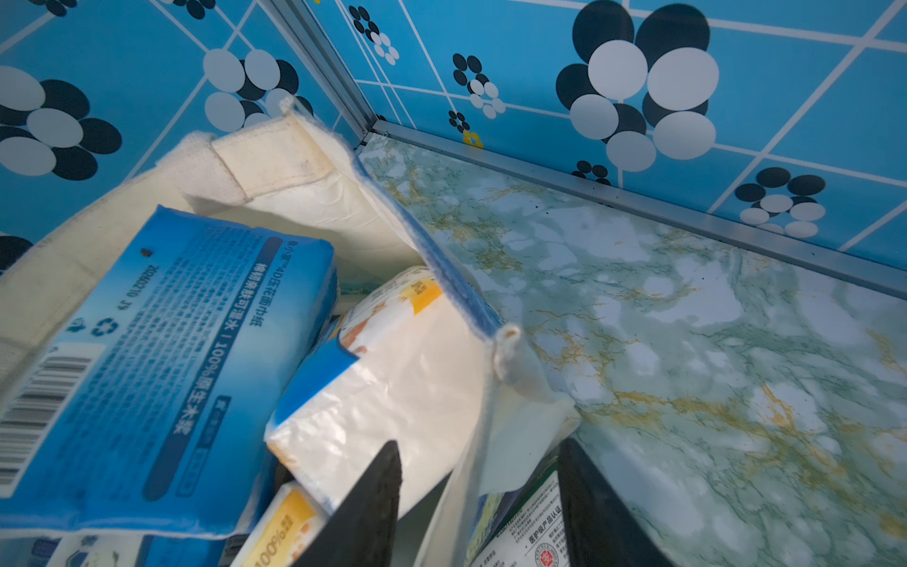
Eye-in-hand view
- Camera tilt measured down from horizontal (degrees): 62 deg
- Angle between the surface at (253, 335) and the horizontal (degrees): 33 deg
